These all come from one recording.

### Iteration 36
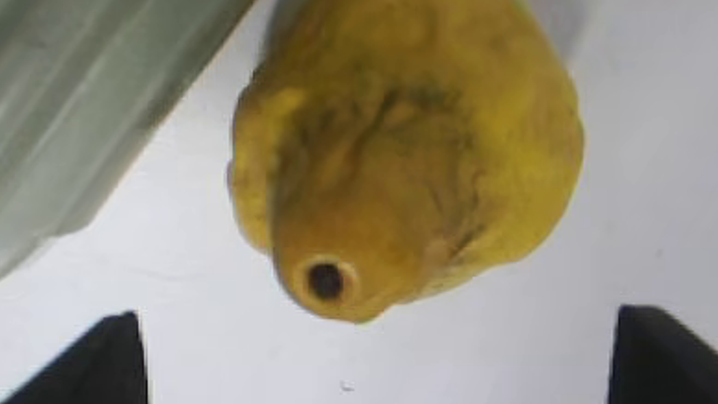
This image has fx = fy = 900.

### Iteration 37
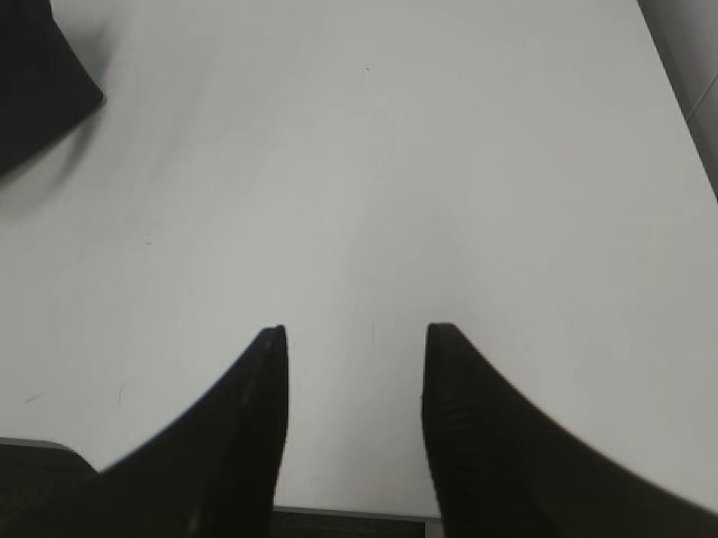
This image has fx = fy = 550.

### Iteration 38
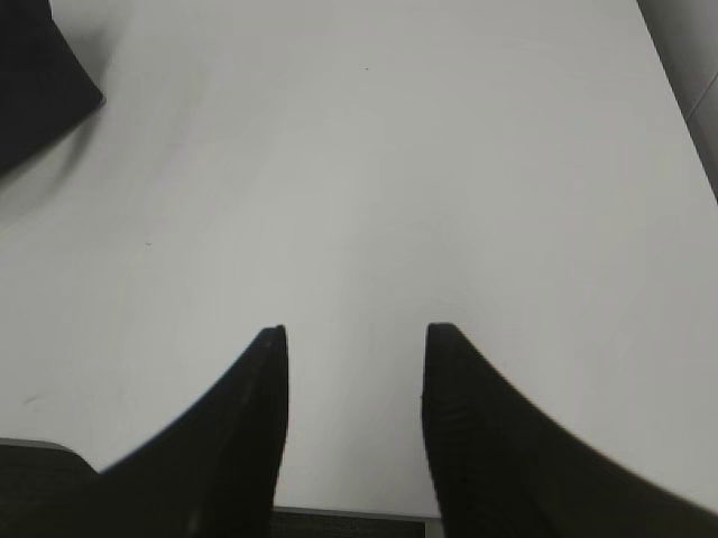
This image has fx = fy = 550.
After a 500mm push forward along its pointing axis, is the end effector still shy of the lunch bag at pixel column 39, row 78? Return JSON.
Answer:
{"result": false}
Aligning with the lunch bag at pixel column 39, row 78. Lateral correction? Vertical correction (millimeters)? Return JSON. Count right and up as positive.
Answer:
{"right_mm": -225, "up_mm": 18}
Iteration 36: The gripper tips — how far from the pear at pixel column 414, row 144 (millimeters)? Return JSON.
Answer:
{"result_mm": 41}
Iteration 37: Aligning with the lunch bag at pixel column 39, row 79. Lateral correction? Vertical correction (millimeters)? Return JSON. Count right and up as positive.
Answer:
{"right_mm": -226, "up_mm": 17}
